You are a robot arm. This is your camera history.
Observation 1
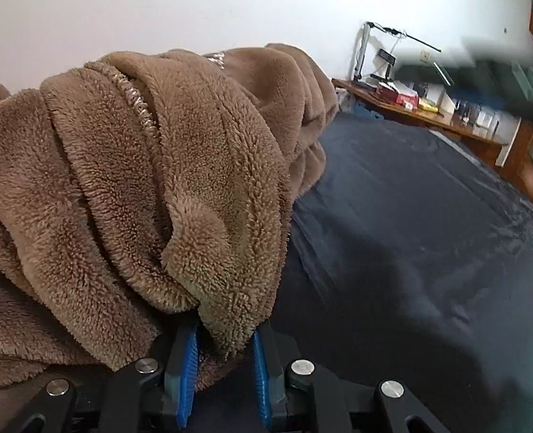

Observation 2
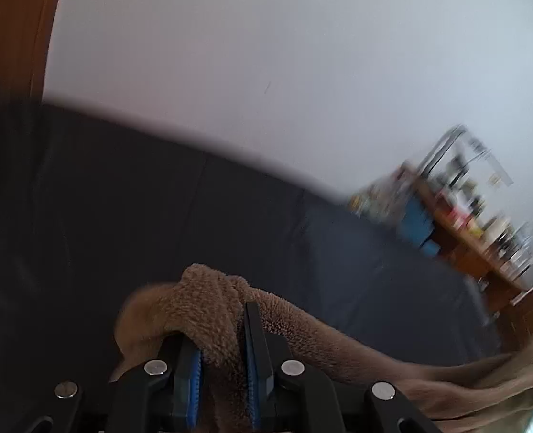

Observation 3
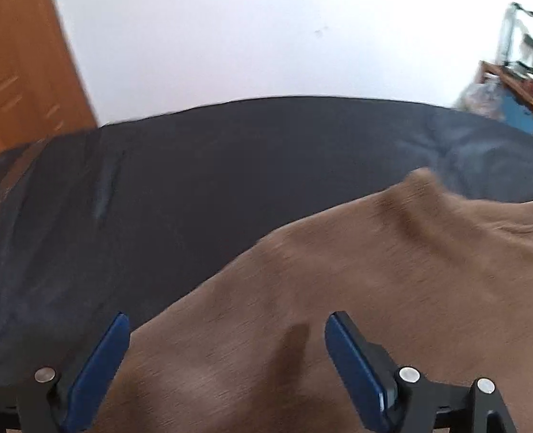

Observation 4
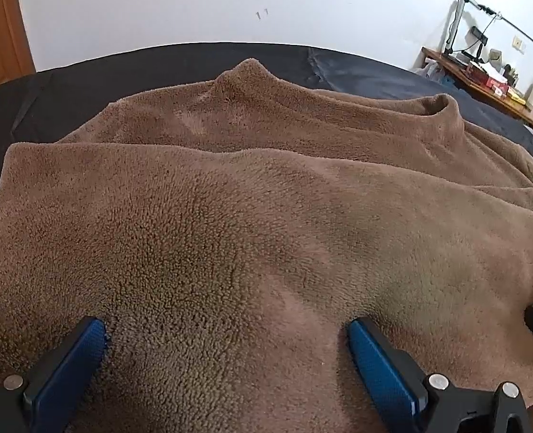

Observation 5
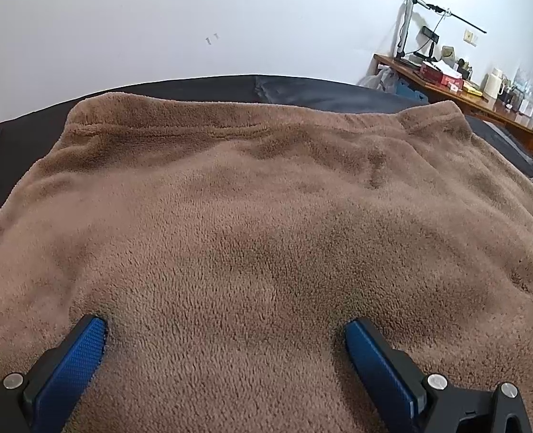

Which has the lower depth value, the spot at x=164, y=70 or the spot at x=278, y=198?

The spot at x=278, y=198.

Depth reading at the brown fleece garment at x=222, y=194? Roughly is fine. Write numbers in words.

Fifteen centimetres.

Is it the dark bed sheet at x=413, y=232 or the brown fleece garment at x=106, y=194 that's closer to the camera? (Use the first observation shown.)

The brown fleece garment.

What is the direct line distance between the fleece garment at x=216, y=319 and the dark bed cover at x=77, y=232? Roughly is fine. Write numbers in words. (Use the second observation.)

Twenty-four centimetres.

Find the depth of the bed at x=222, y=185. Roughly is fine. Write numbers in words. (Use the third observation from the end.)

Twenty-two centimetres.

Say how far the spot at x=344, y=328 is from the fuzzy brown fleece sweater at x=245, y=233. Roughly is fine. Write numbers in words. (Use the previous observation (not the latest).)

Five centimetres.

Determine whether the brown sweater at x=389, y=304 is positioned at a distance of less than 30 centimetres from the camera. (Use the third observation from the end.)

Yes.

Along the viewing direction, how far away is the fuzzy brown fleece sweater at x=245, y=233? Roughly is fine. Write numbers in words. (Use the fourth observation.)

Eleven centimetres.

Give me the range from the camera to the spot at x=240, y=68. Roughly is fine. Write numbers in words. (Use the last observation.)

One hundred thirty-nine centimetres.

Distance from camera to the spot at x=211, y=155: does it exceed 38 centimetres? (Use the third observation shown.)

No.

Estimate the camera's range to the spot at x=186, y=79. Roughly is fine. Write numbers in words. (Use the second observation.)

One hundred forty centimetres.

